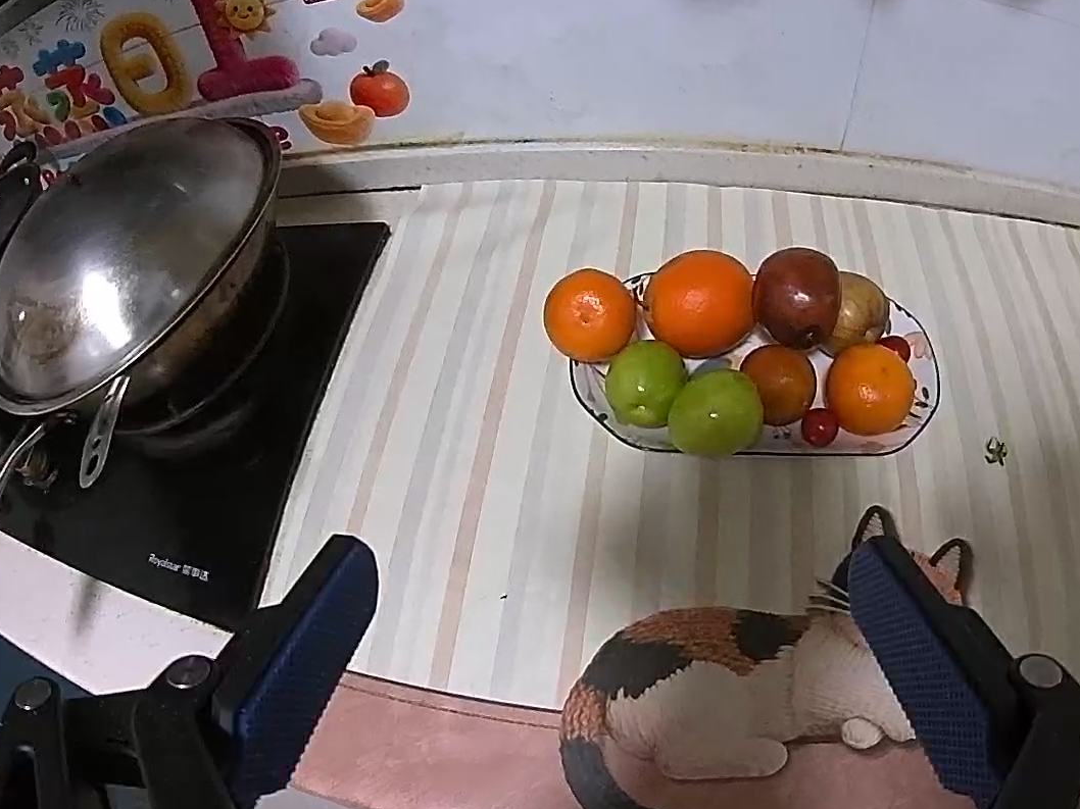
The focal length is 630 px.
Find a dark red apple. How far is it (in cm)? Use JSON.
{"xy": [795, 299], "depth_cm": 38.5}
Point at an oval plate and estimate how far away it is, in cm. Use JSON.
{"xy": [585, 372], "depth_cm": 45.2}
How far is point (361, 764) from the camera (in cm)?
31.8
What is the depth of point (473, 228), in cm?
57.8
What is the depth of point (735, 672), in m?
0.349
